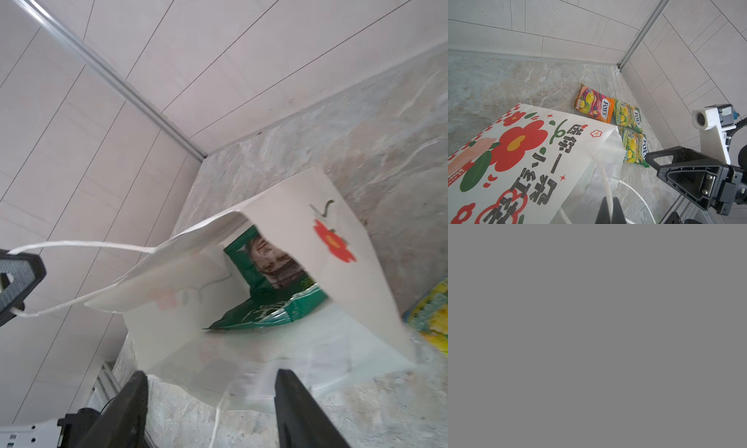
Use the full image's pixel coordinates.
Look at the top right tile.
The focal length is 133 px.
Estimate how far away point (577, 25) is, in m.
0.531
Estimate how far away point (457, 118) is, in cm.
32.7
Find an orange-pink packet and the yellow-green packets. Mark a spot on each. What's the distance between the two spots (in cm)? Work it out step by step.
Orange-pink packet: at (593, 106), depth ≈ 55.5 cm
Yellow-green packets: at (627, 115), depth ≈ 65.0 cm
Offset in the image plane ≈ 15.8 cm
Depth offset = 65.0 - 55.5 = 9.5 cm
Total distance = √(offset in the image plane² + depth offset²) = √(15.8² + 9.5²) = 18.4 cm
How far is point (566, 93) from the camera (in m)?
0.533
